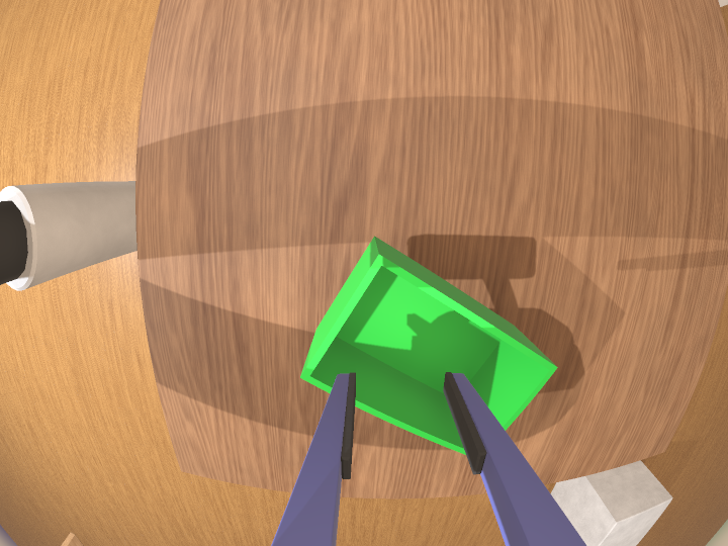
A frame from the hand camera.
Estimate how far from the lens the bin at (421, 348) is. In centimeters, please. Approximately 20.7 cm.
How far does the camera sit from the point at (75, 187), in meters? Approximately 0.233 m.
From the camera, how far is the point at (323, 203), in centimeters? Approximately 19.0 cm.
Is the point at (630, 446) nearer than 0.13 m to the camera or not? No.
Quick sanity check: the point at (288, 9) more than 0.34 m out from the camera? No.
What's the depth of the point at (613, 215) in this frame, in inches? Approximately 7.5 in.
